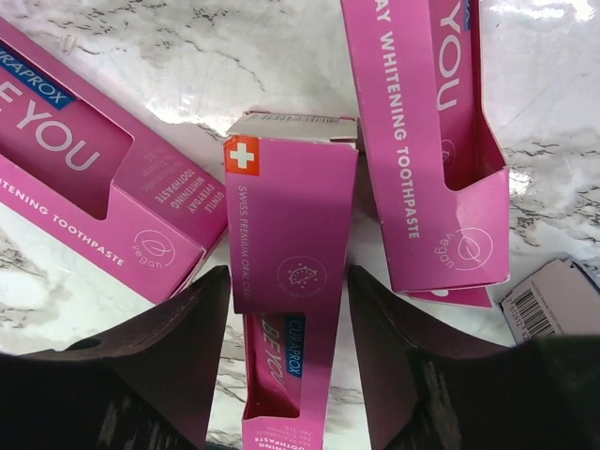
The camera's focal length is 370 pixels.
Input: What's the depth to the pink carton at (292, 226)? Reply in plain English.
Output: From the lens, the pink carton at (292, 226) is about 10.4 centimetres away.
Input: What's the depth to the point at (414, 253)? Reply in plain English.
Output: From the lens, the point at (414, 253) is about 9.9 centimetres away.
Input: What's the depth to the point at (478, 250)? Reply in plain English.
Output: From the lens, the point at (478, 250) is about 9.6 centimetres away.
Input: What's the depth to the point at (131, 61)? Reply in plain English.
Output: From the lens, the point at (131, 61) is about 12.4 centimetres away.
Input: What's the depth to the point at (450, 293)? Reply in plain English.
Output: From the lens, the point at (450, 293) is about 10.8 centimetres away.
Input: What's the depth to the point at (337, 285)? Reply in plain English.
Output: From the lens, the point at (337, 285) is about 11.3 centimetres away.
